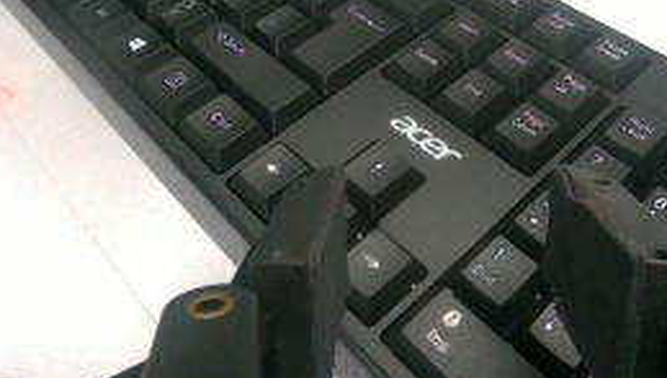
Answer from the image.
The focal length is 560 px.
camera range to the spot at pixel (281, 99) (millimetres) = 162
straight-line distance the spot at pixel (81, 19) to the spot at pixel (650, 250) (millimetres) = 192
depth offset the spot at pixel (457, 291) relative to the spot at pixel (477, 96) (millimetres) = -27
